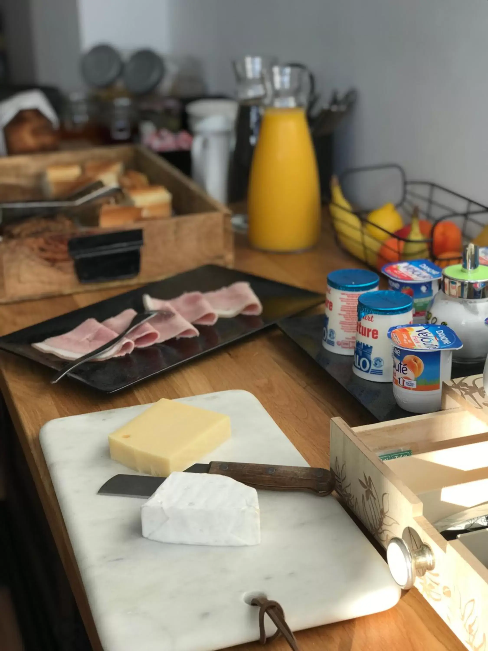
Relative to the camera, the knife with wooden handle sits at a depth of 103 cm.
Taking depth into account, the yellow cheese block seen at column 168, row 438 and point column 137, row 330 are 27 cm apart.
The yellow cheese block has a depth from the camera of 107 cm.
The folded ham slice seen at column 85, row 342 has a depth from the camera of 130 cm.
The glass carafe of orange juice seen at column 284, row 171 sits 165 cm from the camera.
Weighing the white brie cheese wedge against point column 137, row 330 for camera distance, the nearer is the white brie cheese wedge.
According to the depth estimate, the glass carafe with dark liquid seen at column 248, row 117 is 187 cm from the camera.
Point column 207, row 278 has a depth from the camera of 154 cm.
